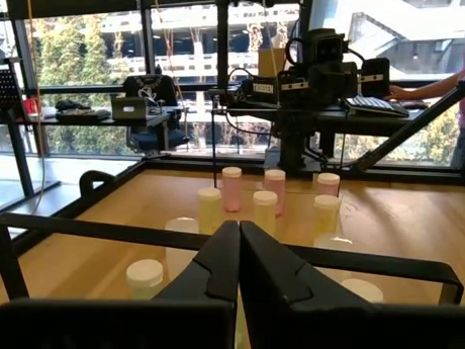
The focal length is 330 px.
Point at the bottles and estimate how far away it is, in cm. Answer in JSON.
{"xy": [230, 187], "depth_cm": 46.9}
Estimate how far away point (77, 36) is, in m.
3.218
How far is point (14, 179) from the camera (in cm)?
308.2
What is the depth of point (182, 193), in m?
0.669
